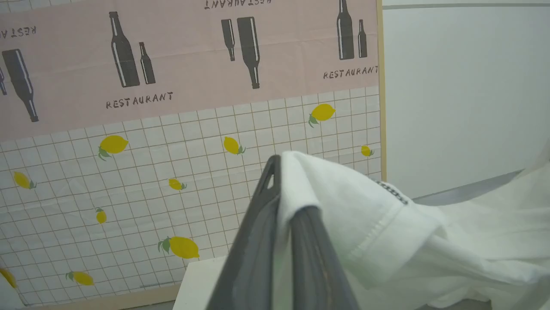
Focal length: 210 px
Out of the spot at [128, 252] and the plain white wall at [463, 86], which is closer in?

The spot at [128, 252]

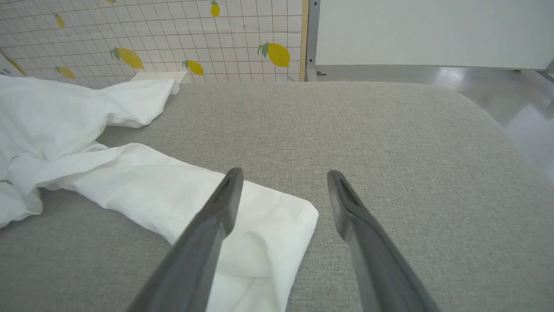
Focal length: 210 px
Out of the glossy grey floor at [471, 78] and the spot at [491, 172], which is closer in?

The spot at [491, 172]

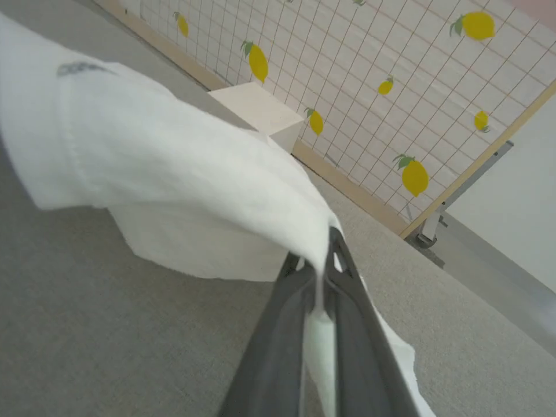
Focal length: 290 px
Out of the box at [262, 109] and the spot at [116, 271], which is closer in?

The spot at [116, 271]

